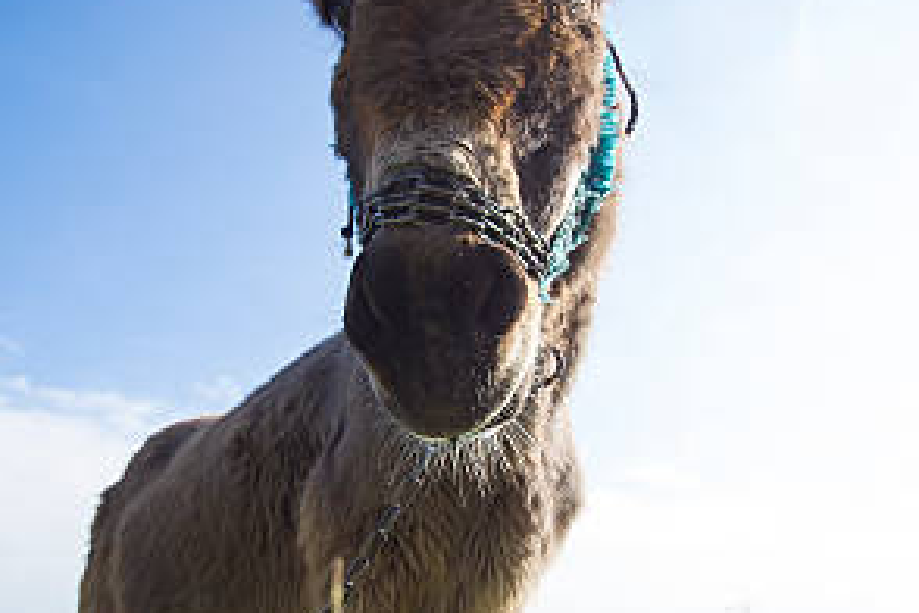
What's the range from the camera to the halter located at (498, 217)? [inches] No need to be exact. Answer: I'd say 28 in.
